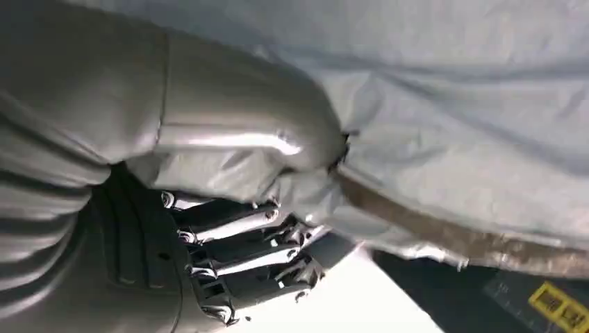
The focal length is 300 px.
Work out how far pixel (535, 320) is from the camera's viewpoint. Report lengths in centimetres.
=> 27.6 cm.
Work out how far pixel (508, 312) is from the camera's viewpoint. Report lengths in centimetres.
=> 28.8 cm.
Work out how far pixel (493, 273) is from the camera's viewpoint. Report lengths in centimetres.
=> 30.7 cm.
Work out how far pixel (467, 279) is from the camera's viewpoint. Report lengths in centimetres.
=> 31.7 cm.
